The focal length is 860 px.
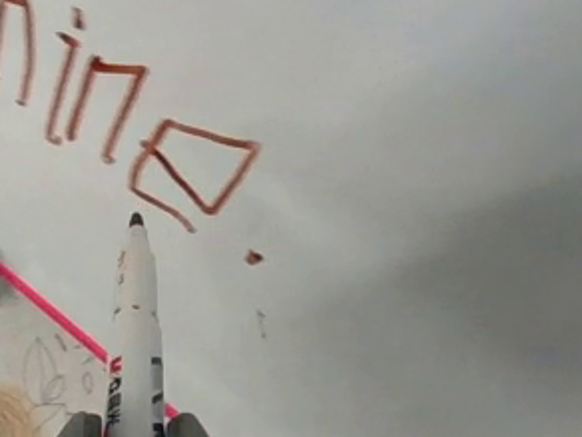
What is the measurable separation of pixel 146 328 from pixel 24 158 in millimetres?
124

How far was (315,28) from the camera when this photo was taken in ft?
0.598

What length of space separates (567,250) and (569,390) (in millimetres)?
36

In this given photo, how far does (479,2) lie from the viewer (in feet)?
0.535

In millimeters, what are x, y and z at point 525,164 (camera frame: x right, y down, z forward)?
(43, -9, 174)

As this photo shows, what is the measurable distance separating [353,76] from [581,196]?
0.049 metres

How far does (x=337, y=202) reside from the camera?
202mm

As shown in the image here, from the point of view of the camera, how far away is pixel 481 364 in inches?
8.04

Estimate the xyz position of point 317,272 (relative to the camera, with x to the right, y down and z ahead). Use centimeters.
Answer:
(0.6, 1.4, 21.6)

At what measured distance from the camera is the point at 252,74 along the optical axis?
196mm

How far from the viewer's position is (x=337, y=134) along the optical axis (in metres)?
0.193

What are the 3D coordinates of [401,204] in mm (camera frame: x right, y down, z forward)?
(23, -2, 193)

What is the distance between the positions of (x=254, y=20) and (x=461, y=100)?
1.84 inches

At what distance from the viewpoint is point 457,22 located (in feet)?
0.548

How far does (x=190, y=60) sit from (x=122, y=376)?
8.9 centimetres

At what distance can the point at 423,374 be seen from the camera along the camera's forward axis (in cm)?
21.5

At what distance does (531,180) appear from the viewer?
6.88 inches

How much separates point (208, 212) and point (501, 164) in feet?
0.261
